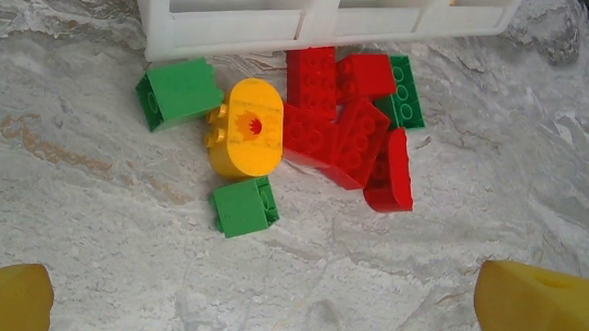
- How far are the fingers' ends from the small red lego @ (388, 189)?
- about 24.2 centimetres
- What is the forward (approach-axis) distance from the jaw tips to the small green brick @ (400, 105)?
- about 24.5 centimetres
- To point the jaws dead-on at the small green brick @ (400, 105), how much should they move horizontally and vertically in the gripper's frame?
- 11.1 centimetres to the right, 5.8 centimetres down
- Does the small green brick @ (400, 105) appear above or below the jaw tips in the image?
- above
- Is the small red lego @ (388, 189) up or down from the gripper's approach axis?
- down
